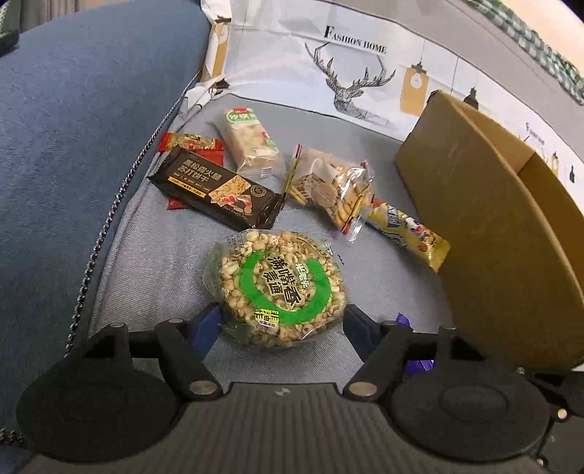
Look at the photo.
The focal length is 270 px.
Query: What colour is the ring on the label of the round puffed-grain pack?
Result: Green
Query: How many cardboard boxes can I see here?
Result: There is one cardboard box.
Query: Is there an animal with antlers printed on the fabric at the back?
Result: Yes, a deer's head
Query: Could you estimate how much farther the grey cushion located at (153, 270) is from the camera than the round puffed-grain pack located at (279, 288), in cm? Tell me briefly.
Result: About 4.1 centimeters.
